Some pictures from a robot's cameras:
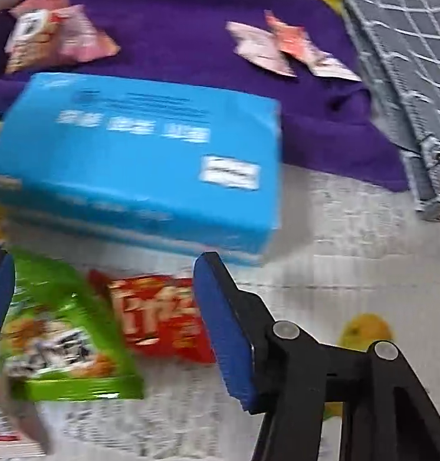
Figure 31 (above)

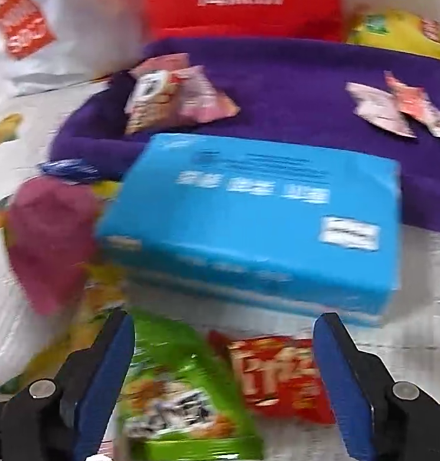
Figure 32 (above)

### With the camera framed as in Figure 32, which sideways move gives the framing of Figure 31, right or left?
right

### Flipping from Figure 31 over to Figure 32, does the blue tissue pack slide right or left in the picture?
right

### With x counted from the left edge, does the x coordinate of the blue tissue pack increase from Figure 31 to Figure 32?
yes

